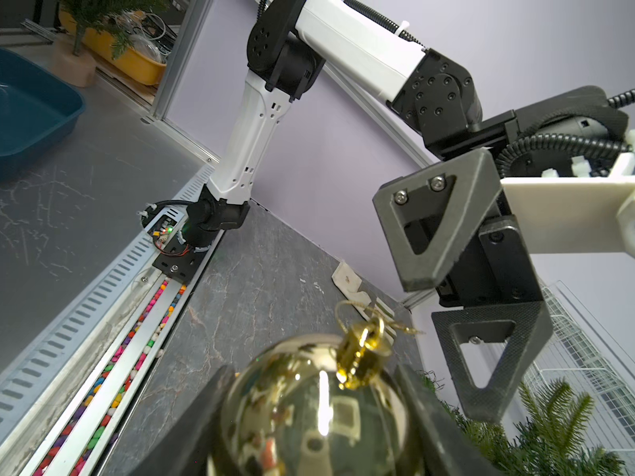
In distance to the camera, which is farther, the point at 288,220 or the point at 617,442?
the point at 288,220

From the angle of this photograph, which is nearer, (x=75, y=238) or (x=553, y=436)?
(x=553, y=436)

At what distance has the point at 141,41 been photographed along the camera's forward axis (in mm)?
665

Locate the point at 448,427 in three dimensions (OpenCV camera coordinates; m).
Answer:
(0.032, 0.043, 0.067)

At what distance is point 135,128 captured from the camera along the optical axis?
2.052 feet

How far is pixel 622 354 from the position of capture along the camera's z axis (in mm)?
552

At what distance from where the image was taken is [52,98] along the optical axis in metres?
0.486

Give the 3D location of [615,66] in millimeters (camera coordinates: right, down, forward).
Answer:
(684, -369, 621)

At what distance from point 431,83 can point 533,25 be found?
60.7 centimetres

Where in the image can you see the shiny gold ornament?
(314, 411)

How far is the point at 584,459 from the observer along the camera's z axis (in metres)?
0.311

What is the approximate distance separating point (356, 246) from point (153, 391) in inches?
25.73

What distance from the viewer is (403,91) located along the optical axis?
0.235 meters

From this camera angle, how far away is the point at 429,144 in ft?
0.702

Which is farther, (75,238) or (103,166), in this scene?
(103,166)

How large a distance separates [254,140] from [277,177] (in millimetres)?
362

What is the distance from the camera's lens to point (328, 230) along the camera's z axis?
0.856m

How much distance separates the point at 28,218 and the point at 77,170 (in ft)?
0.409
